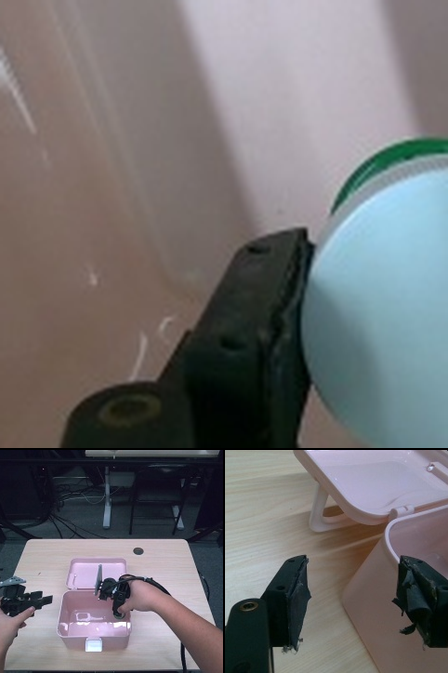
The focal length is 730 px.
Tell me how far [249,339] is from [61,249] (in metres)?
0.173

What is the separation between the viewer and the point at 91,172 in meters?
0.236

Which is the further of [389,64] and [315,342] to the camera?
[389,64]

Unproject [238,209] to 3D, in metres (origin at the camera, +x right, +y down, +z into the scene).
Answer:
(0.006, -0.005, 0.231)

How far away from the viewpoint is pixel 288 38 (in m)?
0.217

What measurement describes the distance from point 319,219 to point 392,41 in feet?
0.192

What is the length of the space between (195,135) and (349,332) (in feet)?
0.510

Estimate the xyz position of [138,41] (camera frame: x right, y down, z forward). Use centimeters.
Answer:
(-2.3, -5.3, 22.5)

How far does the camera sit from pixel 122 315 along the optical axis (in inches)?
9.35

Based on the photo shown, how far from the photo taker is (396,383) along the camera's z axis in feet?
0.256

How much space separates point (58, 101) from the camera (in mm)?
233

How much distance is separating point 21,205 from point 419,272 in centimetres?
17.8

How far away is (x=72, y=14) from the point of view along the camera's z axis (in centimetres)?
22.6

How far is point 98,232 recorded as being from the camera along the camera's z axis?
9.43 inches

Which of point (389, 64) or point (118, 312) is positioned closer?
point (389, 64)

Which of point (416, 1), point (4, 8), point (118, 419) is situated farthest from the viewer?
point (4, 8)

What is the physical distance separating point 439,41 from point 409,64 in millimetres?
11

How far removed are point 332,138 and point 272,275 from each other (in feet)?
0.471

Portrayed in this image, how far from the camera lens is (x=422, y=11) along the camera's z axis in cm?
20.9

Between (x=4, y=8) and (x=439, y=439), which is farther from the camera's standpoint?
(x=4, y=8)

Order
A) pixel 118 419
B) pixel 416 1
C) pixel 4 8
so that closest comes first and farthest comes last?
pixel 118 419 < pixel 416 1 < pixel 4 8

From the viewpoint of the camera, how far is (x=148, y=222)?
0.776ft

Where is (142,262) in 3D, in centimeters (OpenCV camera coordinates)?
(-2.4, 1.2, 24.0)
